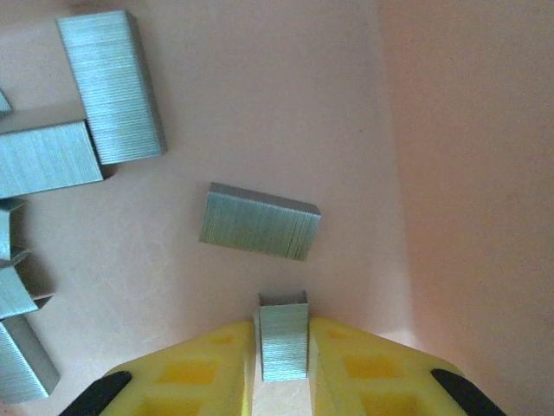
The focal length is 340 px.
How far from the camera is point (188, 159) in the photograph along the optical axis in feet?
0.241

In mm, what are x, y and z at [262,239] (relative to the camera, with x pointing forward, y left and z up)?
(79, 4, -7)

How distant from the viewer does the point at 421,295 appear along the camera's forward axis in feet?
0.282

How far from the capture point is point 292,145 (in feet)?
0.243

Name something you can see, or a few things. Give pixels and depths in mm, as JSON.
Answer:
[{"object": "salmon-pink tray", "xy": [286, 104], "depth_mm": 71}]

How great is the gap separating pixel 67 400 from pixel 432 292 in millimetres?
106

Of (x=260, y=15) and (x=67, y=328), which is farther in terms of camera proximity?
(x=67, y=328)

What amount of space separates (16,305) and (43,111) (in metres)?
0.046

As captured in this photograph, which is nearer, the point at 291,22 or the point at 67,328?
the point at 291,22

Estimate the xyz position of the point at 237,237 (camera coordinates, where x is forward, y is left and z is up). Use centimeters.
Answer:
(7.8, 0.9, -0.7)

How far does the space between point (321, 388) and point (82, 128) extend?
2.82 inches

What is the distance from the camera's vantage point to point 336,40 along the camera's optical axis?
0.220ft

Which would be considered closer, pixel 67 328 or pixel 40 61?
pixel 40 61

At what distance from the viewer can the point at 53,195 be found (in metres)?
0.074

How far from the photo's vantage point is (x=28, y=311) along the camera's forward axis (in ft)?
0.262

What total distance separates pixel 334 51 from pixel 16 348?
10.2cm

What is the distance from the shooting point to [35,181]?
0.226 feet

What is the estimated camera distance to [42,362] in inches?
3.51
